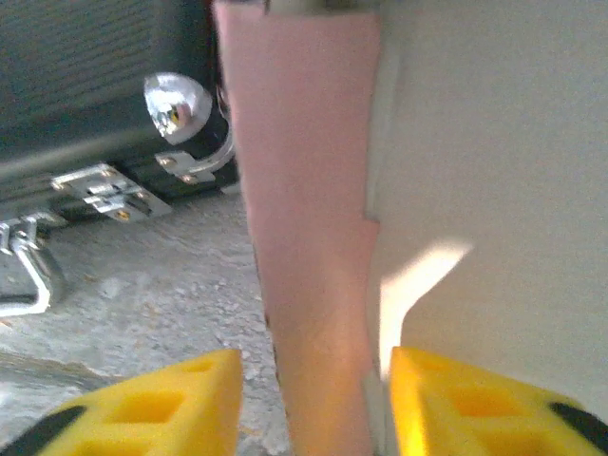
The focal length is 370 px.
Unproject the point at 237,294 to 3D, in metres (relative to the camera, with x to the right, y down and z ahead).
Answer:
(-0.030, 0.027, 0.156)

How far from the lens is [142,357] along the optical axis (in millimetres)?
158

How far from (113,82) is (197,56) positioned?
0.029 m

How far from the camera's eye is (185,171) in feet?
0.454

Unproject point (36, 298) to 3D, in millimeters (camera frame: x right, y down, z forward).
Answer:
(-128, 33, 173)

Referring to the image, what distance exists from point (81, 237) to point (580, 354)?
217 mm

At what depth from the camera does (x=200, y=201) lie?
0.582 ft

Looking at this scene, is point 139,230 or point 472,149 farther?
point 139,230

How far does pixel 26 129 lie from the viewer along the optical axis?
0.128 meters

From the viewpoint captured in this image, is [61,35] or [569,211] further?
[61,35]

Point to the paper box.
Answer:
(304,191)

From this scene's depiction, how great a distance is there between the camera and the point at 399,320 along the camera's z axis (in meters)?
0.124

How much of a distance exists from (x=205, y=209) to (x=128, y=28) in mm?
78

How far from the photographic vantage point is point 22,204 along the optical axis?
14.8 cm

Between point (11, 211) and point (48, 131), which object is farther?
point (11, 211)

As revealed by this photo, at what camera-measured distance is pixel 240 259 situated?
0.530 ft

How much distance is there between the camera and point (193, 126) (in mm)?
121
